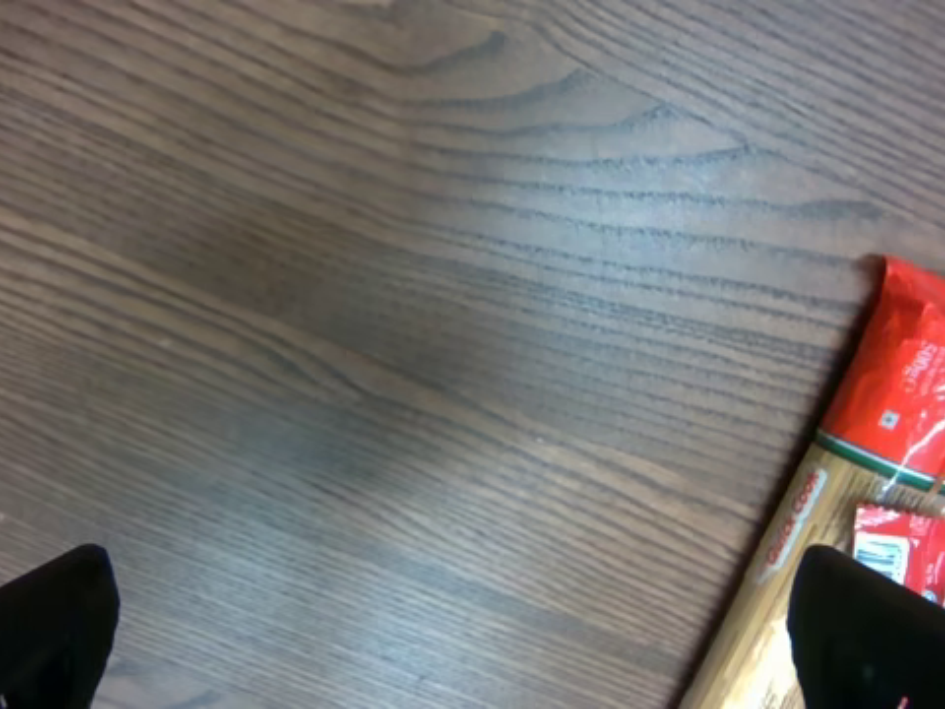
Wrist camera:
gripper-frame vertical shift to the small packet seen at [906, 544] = Down 7.9 centimetres.
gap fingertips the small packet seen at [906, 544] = 19.9 centimetres.
